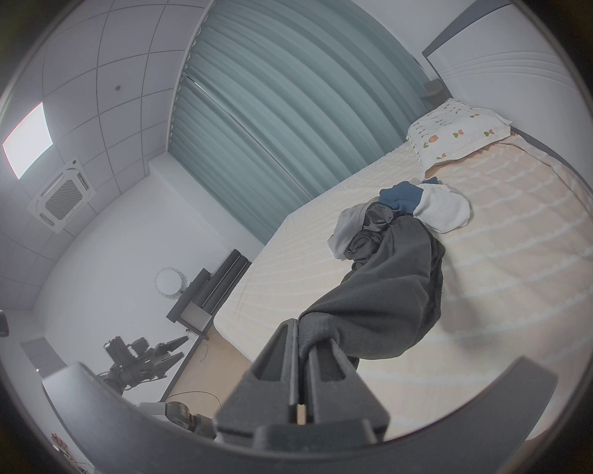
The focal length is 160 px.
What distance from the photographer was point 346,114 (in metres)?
1.170

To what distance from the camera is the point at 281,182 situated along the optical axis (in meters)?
2.002

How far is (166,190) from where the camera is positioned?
8.194 ft

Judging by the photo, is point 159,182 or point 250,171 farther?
point 159,182

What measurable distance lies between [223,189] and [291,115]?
172.2 cm

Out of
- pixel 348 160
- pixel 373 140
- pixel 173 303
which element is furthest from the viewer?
pixel 173 303

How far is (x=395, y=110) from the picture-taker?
39.18 inches

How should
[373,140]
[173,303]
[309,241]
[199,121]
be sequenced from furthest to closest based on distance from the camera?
[173,303] > [199,121] > [373,140] > [309,241]

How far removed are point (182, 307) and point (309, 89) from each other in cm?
319.1

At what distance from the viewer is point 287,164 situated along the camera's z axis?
1784 mm

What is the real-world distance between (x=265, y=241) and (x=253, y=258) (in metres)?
0.410

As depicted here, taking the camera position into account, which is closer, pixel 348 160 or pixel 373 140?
pixel 373 140

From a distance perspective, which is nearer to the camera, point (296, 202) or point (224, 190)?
point (296, 202)

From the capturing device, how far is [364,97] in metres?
1.013

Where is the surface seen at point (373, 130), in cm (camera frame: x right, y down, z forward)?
(69.0, -94.5, 117.5)

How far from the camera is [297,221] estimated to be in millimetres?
1471

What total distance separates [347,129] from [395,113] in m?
0.454

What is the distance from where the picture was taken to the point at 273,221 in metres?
2.600

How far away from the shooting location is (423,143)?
52.5 cm

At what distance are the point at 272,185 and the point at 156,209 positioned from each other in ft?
7.666

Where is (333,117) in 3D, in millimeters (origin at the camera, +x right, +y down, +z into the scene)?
(342, -1089, 1233)

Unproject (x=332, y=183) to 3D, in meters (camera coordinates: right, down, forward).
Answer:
(0.407, -0.598, 1.722)

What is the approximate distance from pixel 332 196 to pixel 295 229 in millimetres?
412
